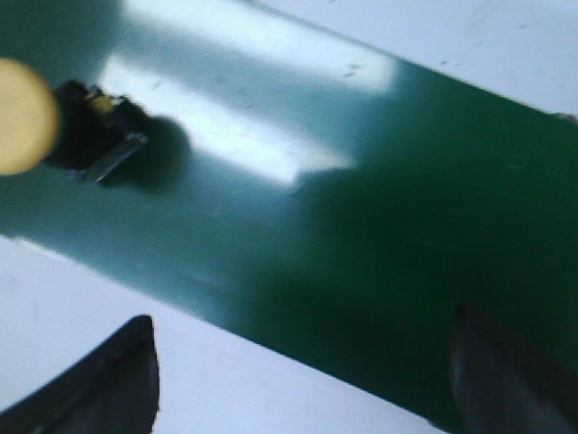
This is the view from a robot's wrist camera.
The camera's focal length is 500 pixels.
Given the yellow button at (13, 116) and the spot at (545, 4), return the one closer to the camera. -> The yellow button at (13, 116), by the look of it.
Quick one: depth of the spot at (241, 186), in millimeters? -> Depth: 229 millimeters.
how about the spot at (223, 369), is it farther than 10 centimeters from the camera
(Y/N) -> Y.
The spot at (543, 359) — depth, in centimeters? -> Maybe 8.6 centimeters.
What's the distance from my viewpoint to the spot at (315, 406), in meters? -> Maybe 0.298 meters.
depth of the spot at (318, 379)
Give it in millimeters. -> I'd say 297 millimeters.
